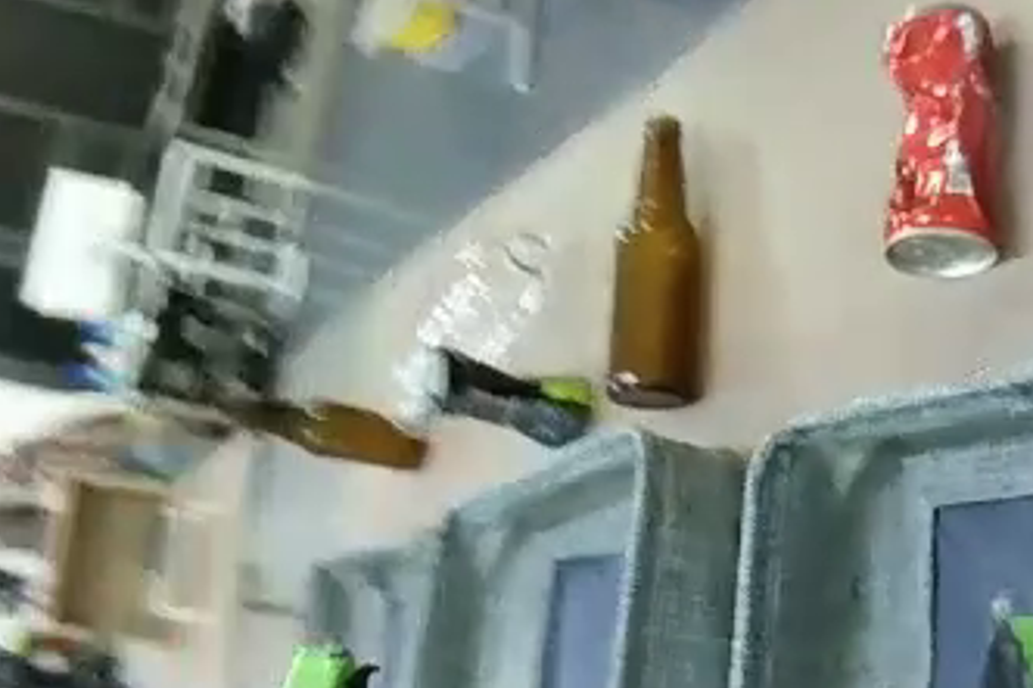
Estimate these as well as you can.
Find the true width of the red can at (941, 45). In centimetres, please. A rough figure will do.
Roughly 5 centimetres.
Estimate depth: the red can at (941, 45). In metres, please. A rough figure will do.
Roughly 0.51 metres.
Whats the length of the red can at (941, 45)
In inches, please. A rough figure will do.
Roughly 5 inches.
